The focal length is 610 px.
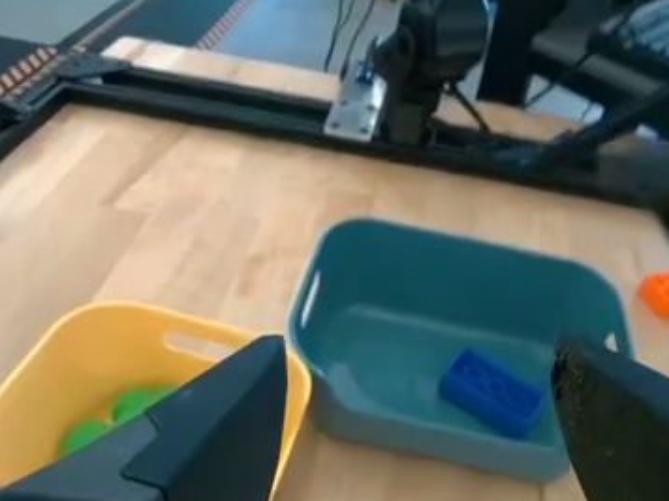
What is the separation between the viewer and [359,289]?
17.94 inches

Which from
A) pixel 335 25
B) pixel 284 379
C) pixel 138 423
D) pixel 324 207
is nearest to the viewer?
pixel 138 423

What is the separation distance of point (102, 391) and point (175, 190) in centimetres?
24.5

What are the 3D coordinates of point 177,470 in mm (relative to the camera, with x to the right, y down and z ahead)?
(-16, 22, 62)

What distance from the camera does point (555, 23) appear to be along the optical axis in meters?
0.792

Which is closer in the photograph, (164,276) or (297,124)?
(164,276)

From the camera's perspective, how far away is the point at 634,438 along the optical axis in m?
0.076

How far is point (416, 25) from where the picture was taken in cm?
55.3

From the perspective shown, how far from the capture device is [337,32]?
119.14 inches

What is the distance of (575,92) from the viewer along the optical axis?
0.771 m

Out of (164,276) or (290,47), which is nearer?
(164,276)

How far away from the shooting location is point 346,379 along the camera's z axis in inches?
16.53

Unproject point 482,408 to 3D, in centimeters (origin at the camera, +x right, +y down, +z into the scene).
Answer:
(9.8, 10.5, 39.6)

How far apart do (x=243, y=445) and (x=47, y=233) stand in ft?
1.594

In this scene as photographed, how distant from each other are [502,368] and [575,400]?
0.331 metres

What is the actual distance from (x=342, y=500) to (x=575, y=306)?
0.209 metres

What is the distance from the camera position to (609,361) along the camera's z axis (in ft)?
0.287

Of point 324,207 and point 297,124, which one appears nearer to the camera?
point 324,207

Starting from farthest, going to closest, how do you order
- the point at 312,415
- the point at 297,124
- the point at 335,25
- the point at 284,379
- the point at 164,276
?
the point at 335,25, the point at 297,124, the point at 164,276, the point at 312,415, the point at 284,379

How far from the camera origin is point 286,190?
0.589 m

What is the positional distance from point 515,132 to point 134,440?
70.3cm

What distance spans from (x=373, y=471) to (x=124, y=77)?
0.529 m

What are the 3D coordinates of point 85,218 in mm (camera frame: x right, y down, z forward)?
(-212, -27, 530)
